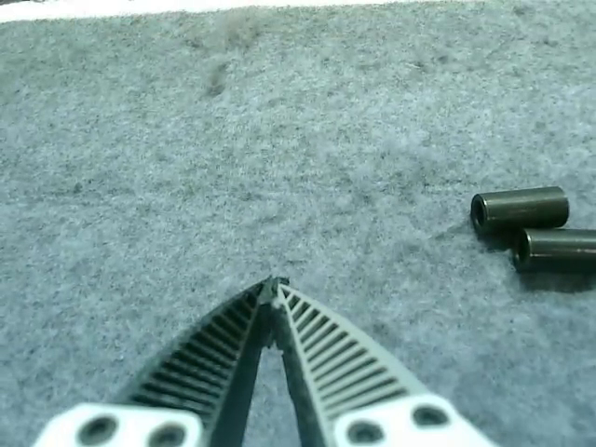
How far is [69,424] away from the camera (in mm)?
73

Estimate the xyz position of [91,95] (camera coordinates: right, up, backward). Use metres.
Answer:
(-0.129, 0.079, -0.262)

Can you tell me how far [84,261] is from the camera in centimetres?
20.6

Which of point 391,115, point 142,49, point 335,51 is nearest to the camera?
point 391,115

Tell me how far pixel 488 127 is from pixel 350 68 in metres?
0.085

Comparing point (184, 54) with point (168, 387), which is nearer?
point (168, 387)

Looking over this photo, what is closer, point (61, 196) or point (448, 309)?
point (448, 309)

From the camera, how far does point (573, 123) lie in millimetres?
212

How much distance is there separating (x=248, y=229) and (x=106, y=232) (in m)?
0.073

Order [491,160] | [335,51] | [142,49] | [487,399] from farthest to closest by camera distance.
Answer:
[142,49]
[335,51]
[491,160]
[487,399]

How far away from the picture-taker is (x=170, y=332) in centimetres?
18.3

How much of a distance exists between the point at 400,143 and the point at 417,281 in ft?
0.247

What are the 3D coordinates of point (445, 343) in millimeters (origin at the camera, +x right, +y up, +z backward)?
(59, -48, -168)

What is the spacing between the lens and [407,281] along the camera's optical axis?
18.2 cm

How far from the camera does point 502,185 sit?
20.0 centimetres

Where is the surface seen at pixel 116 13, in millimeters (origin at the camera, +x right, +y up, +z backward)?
(-129, 149, -300)

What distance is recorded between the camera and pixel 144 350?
0.181 m

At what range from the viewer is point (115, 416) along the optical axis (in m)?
0.073

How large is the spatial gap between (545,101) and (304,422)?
0.700 ft

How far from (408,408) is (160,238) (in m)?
0.159

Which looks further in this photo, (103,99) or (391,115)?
(103,99)

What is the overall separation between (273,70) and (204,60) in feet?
0.154

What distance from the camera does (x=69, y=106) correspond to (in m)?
0.260
